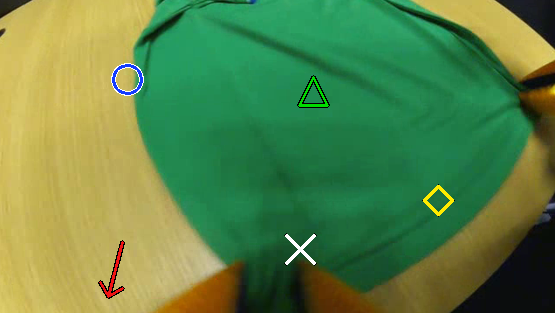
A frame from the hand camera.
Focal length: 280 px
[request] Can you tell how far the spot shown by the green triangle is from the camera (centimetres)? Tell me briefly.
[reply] It's about 18.2 cm away.
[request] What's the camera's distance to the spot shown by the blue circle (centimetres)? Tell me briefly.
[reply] Around 18.9 cm.
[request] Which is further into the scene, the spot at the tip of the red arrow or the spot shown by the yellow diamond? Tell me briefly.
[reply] My answer is the spot shown by the yellow diamond.
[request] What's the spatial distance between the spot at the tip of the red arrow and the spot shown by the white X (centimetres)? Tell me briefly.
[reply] I'd say 11.5 cm.
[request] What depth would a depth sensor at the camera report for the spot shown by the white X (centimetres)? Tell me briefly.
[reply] Estimated at 13.9 cm.
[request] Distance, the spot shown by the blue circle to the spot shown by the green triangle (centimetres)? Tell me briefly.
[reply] Just about 14.4 cm.
